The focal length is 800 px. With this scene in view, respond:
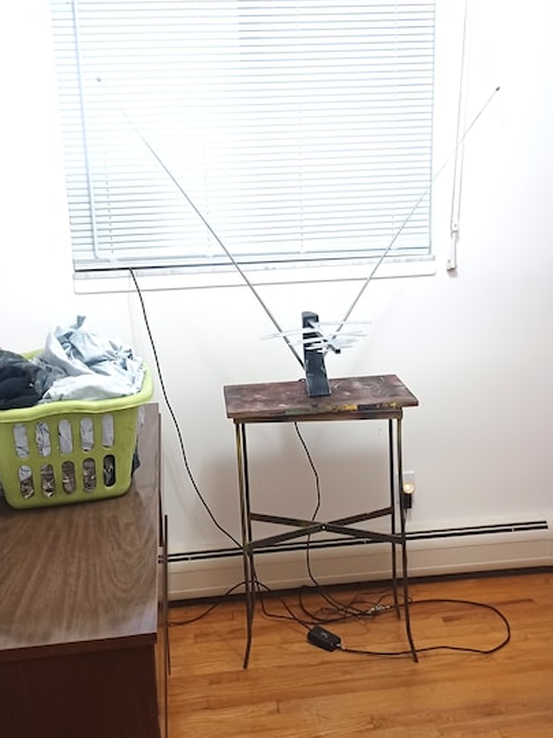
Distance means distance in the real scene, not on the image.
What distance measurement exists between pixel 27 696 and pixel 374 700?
46.8 inches

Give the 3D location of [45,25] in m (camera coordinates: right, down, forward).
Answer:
(-0.68, -1.01, 2.40)

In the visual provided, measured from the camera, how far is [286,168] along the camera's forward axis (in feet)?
8.48

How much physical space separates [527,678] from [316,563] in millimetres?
793

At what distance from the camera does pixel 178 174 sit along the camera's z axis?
2535 mm

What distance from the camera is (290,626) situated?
101 inches

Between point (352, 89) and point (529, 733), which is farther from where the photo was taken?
point (352, 89)

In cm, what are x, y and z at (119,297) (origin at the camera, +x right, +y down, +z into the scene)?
(-50, -23, 255)

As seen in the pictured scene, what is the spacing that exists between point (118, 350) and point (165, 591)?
0.68 meters

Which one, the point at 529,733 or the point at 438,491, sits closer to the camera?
the point at 529,733

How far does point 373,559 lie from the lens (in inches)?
110

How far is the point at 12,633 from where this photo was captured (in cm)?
128

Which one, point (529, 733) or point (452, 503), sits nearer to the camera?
point (529, 733)

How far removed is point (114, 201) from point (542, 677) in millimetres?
1905

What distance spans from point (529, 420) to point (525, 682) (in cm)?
93

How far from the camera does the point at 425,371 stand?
2726 millimetres

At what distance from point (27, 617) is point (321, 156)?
176cm

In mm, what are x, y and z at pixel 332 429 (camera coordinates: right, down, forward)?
(190, 207, 2722)

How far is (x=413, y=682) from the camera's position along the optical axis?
88.3 inches

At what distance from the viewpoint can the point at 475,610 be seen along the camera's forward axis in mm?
2632

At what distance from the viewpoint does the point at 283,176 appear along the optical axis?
2.59 m
